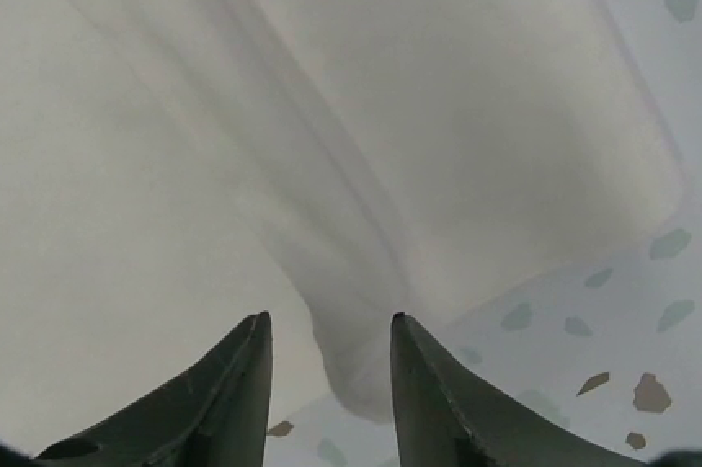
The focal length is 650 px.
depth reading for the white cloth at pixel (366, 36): 15.1 centimetres
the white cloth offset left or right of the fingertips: 0.9 centimetres right
